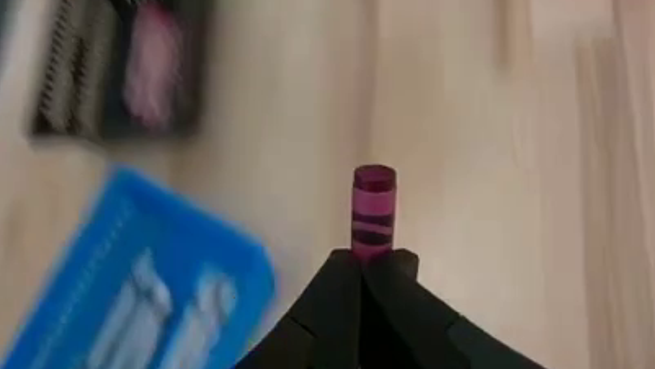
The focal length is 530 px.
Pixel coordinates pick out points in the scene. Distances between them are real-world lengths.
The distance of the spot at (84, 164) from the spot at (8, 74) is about 0.134 metres.
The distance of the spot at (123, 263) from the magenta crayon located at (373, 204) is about 0.261 metres.
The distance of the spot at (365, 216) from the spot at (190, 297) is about 0.239 metres.
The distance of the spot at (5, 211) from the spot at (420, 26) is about 0.331 metres.
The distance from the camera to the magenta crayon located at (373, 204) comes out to 0.103 metres.
